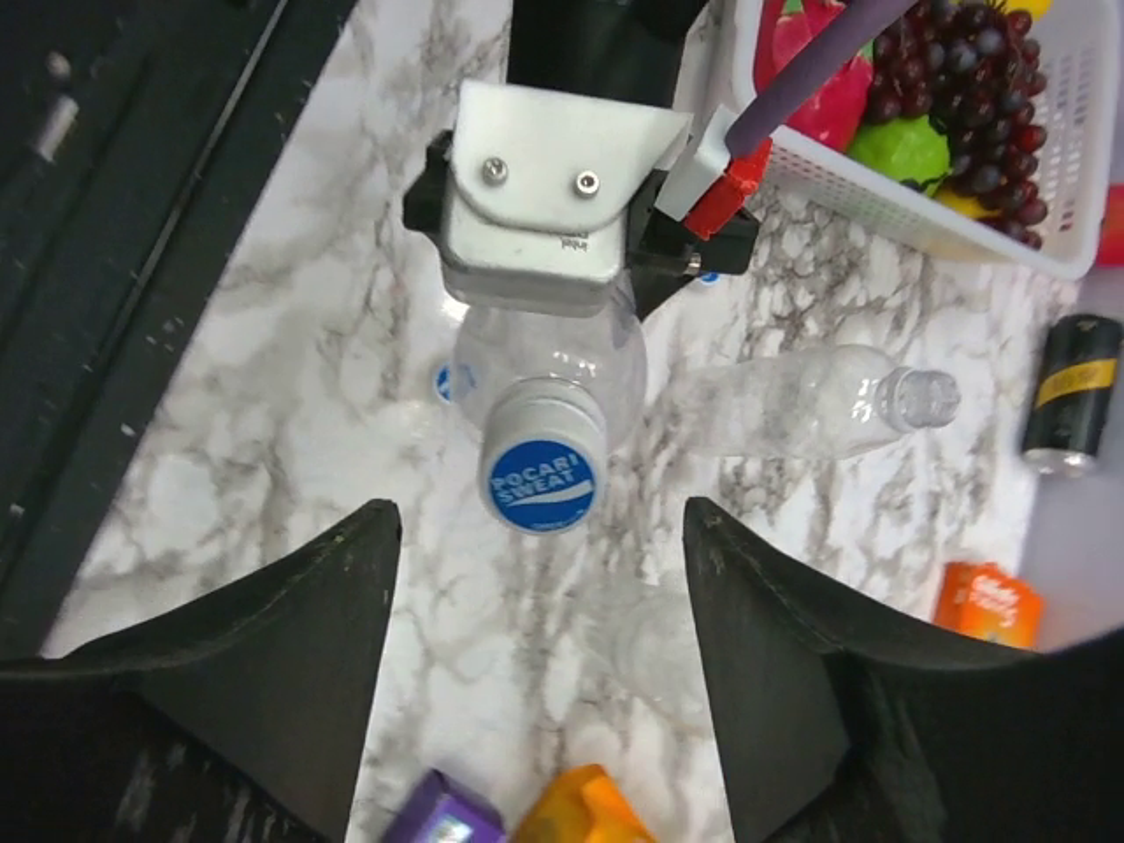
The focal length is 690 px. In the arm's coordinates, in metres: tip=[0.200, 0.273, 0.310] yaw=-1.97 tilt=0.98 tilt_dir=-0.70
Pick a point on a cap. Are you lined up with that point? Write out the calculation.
Cap: pixel (545, 452)
Where the gripper would land, going straight down: (518, 512)
Offset right in the image ≈ 0.003 m
Offset up in the image ≈ 0.014 m
Image right, in the arm's axes = (cos(yaw), sin(yaw)) = (cos(-1.97), sin(-1.97)) = (-0.389, -0.921)
Image up, in the arm's axes = (-sin(yaw), cos(yaw)) = (0.921, -0.389)
Move = offset right × image right + offset up × image up = 0.003 × (-0.389, -0.921) + 0.014 × (0.921, -0.389) = (0.012, -0.008) m
Target = tip + move = (0.200, 0.273) + (0.012, -0.008) = (0.212, 0.265) m
Length of the move = √(0.012² + (-0.008)²) = 0.014 m
Lined up (within 0.02 m)? 0.014 < 0.02, so yes
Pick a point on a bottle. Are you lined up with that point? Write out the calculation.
Bottle: pixel (833, 403)
Where the gripper would land, going straight down: (518, 512)
Offset right in the image ≈ 0.215 m
Offset up in the image ≈ 0.039 m
Image right, in the arm's axes = (cos(yaw), sin(yaw)) = (cos(-1.97), sin(-1.97)) = (-0.389, -0.921)
Image up, in the arm's axes = (-sin(yaw), cos(yaw)) = (0.921, -0.389)
Move = offset right × image right + offset up × image up = 0.215 × (-0.389, -0.921) + 0.039 × (0.921, -0.389) = (-0.048, -0.213) m
Target = tip + move = (0.200, 0.273) + (-0.048, -0.213) = (0.152, 0.060) m
Length of the move = √((-0.048)² + (-0.213)²) = 0.218 m
Lined up (within 0.02 m)? 0.218 ≥ 0.02, so no
